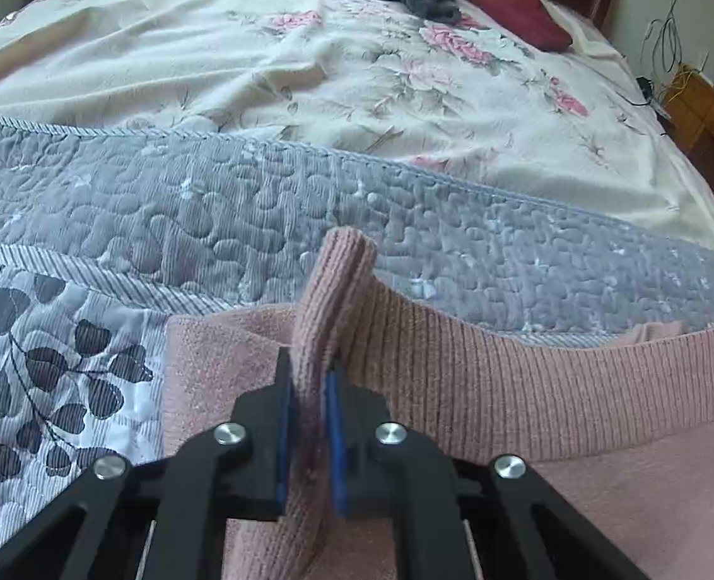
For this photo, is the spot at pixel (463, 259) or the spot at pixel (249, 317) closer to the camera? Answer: spot at pixel (249, 317)
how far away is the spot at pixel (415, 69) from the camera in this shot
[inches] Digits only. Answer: 19.5
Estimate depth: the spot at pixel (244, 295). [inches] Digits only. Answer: 9.1
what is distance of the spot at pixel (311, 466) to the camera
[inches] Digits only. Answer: 4.3
